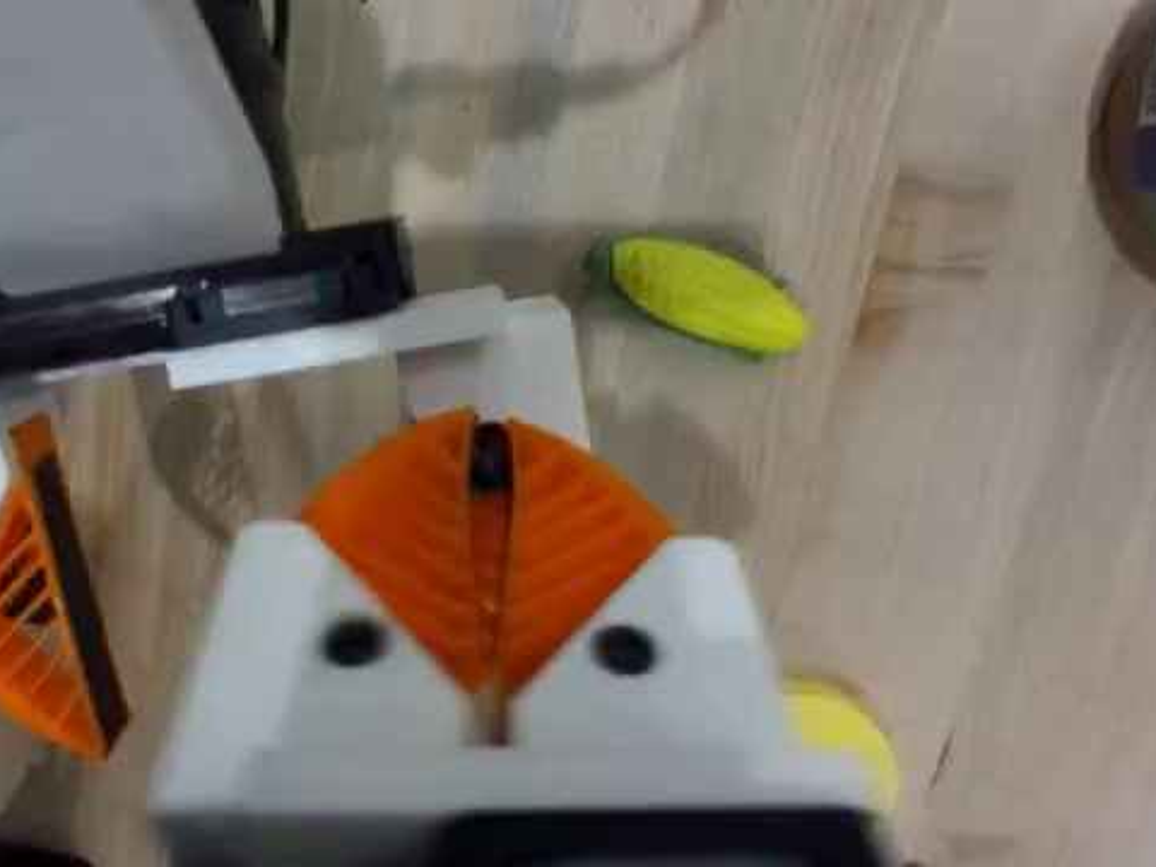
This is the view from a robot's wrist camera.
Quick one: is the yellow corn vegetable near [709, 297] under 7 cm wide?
Yes.

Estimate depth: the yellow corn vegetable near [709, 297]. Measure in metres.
That's 0.337 m.

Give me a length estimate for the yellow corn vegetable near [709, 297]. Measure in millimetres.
It measures roughly 91 mm.

